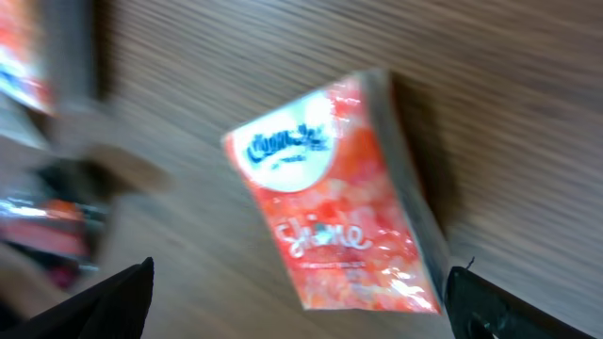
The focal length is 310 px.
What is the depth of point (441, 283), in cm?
9.2
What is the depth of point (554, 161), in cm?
8.9
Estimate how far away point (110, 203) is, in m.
0.192
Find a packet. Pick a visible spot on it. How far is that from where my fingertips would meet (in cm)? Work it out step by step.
Where the fingertips would meet: at (297, 280), depth ≈ 9.5 cm
Packet: at (318, 156), depth ≈ 8.5 cm
Ahead = object depth − fingertip depth = 8.5 − 9.5 = -1.0 cm
Right of the fingertips ≈ 0.6 cm
Down from the fingertips ≈ -3.8 cm
Straight-line distance = √(ahead² + right² + down²) = √((-1.0)² + 0.6² + (-3.8)²) = 4.0 cm
